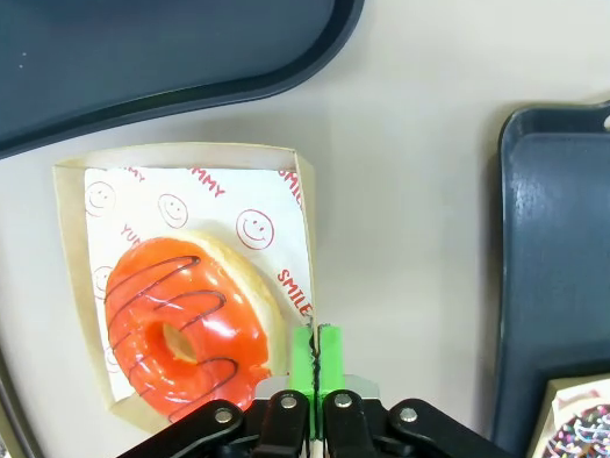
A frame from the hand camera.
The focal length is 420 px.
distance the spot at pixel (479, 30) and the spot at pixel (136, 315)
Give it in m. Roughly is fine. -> 0.29 m
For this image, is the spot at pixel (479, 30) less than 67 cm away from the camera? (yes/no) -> yes
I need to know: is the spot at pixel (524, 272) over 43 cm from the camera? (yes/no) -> no
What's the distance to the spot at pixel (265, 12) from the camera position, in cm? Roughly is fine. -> 28 cm
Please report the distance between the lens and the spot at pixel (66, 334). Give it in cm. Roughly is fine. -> 35 cm
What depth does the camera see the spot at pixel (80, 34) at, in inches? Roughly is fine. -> 12 in
